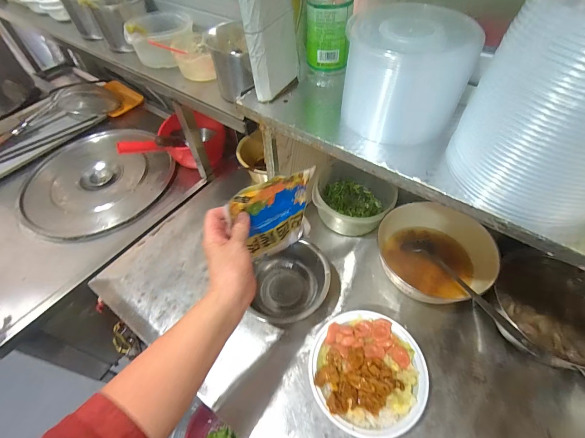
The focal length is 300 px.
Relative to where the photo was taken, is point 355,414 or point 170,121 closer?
point 355,414

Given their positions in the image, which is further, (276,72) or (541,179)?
(276,72)

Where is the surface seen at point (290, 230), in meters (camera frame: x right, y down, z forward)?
(-0.003, 0.017, 0.459)

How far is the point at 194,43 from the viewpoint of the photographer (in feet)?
2.097

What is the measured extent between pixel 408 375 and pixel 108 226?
72.1cm

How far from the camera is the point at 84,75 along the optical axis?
49.90 inches

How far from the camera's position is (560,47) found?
261mm

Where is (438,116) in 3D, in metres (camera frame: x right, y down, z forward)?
(0.184, -0.130, 0.382)

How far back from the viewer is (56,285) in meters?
0.637

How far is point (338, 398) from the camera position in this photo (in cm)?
42.3

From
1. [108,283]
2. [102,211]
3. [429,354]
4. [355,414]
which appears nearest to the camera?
[355,414]

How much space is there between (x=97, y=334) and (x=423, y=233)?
91.2 cm

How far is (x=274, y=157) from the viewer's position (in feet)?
1.646

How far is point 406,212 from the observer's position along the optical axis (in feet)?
2.169

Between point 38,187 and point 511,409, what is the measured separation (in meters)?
1.142

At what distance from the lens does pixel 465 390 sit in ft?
1.543

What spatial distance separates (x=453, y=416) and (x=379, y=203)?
40.1 centimetres

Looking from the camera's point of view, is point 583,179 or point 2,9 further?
point 2,9

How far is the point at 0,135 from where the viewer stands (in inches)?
36.09

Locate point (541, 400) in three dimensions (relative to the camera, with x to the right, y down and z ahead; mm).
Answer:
(377, 275, 459)

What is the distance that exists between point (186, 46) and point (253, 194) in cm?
44.5

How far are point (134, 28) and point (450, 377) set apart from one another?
2.705 ft

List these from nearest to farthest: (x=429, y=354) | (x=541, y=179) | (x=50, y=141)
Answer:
(x=541, y=179), (x=429, y=354), (x=50, y=141)
